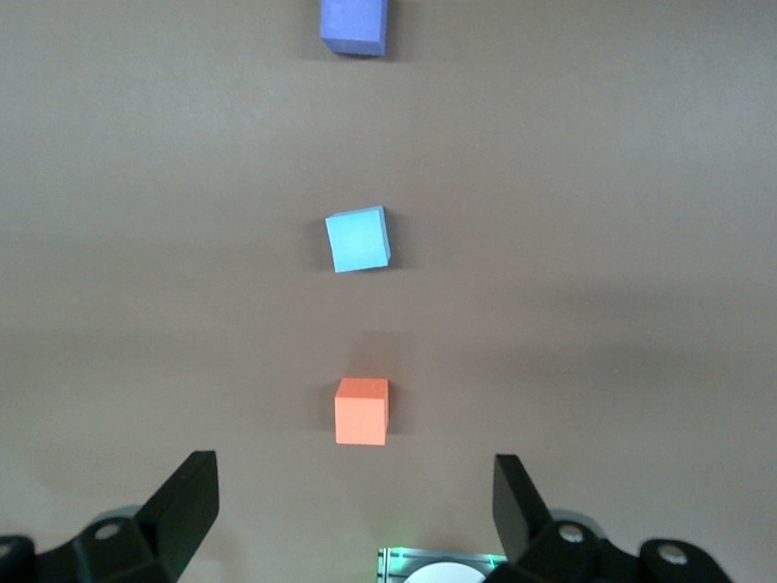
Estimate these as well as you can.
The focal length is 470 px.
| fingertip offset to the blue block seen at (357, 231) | 2.3cm left, 8.6cm up and 37.2cm forward |
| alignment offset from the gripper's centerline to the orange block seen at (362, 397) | 2.1cm left and 11.4cm down |
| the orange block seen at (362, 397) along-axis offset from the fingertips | 39.9cm |
